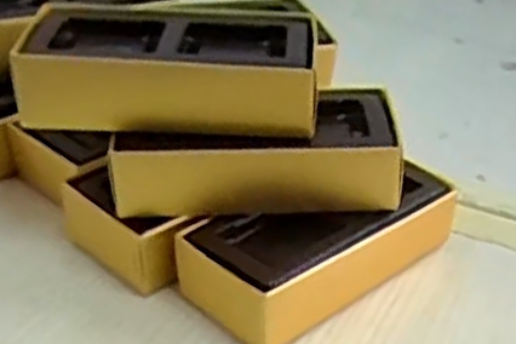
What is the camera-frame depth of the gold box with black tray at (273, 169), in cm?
37.3
